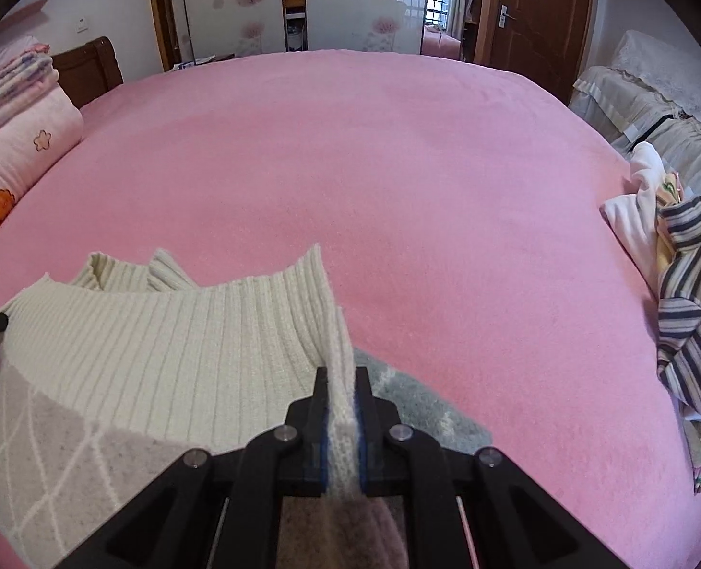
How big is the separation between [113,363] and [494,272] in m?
0.262

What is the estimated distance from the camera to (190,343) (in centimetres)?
14.2

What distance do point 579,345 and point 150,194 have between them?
430 millimetres

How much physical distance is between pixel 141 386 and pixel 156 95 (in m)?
1.023

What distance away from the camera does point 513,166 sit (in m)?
0.303

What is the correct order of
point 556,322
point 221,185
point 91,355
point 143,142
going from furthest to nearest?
point 143,142, point 221,185, point 556,322, point 91,355

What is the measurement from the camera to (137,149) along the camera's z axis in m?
0.359

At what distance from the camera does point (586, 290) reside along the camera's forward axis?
19.1 centimetres

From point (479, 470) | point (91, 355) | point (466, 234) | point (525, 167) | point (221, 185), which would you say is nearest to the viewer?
point (479, 470)

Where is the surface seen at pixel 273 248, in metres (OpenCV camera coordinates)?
(-0.056, -0.027, 0.210)

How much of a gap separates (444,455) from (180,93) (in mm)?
950

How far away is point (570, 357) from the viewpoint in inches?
6.17

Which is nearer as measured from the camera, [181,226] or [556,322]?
[556,322]

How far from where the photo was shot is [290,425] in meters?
0.075

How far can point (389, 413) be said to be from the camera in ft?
0.281

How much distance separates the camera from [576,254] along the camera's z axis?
21.6cm

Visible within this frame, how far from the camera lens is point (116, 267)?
7.03 inches

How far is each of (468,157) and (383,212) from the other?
160 mm

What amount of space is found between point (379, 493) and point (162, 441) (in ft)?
0.347

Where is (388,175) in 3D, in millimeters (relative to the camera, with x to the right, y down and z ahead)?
(38, -107, 270)

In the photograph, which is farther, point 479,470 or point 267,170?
point 267,170

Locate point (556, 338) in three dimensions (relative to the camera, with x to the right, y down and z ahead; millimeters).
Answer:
(144, 36, 166)

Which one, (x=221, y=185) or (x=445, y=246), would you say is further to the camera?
(x=221, y=185)
